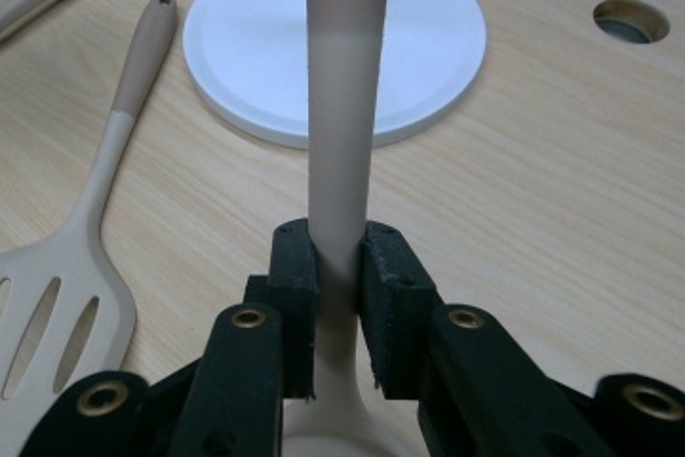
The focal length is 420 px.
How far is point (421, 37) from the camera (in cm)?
27.8
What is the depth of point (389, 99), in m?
0.254
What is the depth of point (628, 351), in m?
0.193
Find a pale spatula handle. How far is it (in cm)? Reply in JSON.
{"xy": [155, 33], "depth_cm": 28.4}
